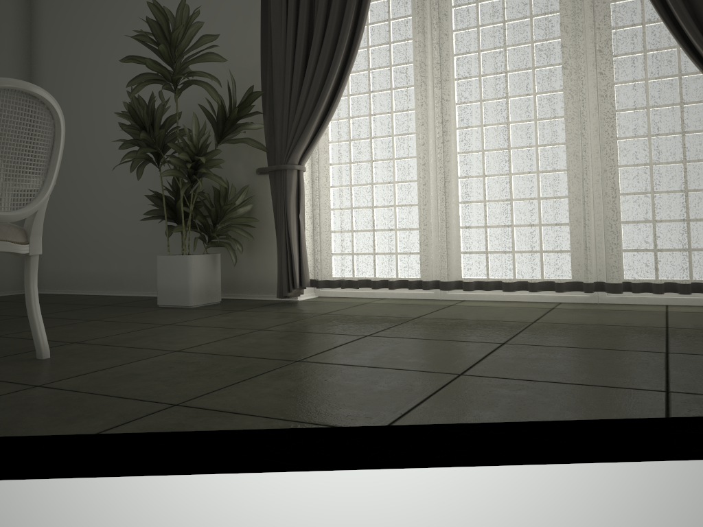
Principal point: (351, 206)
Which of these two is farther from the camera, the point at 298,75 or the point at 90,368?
the point at 298,75

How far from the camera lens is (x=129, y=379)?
2000 millimetres

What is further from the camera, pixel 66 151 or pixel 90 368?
pixel 66 151

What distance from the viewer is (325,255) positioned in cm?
421

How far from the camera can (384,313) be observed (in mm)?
3481

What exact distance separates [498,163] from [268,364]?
2072 mm

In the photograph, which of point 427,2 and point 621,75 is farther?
point 427,2

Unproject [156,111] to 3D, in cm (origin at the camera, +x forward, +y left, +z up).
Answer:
(408, 131, 64)

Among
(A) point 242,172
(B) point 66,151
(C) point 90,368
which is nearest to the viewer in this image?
(C) point 90,368

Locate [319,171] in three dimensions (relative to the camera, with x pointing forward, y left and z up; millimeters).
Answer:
(4225, 223, 240)

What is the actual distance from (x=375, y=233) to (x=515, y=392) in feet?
7.70

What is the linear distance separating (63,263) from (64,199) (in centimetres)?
59

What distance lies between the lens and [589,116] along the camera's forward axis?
136 inches

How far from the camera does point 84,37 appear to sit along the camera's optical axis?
5.52m

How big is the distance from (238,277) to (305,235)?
0.69 meters

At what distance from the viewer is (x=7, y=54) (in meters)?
5.67

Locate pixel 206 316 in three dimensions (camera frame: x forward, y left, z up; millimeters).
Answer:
(3582, 854, -653)

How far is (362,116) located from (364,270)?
3.41 feet

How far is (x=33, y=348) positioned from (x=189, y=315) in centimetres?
111

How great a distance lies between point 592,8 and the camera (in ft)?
11.5

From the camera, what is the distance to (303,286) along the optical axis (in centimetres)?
405

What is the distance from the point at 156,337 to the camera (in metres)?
2.86

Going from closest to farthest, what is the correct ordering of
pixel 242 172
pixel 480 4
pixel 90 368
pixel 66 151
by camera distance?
pixel 90 368 < pixel 480 4 < pixel 242 172 < pixel 66 151
